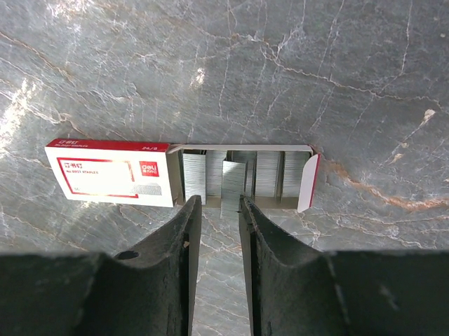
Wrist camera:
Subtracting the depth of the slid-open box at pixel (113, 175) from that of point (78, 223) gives 4.6 cm.
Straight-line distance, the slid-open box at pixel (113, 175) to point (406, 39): 15.6 cm.
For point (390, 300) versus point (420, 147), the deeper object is point (420, 147).
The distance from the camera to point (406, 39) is 11.2 cm.
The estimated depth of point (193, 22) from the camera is 11.6 cm.
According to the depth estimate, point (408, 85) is 12.2 cm from the camera.
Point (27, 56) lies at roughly 13.1 cm from the camera.
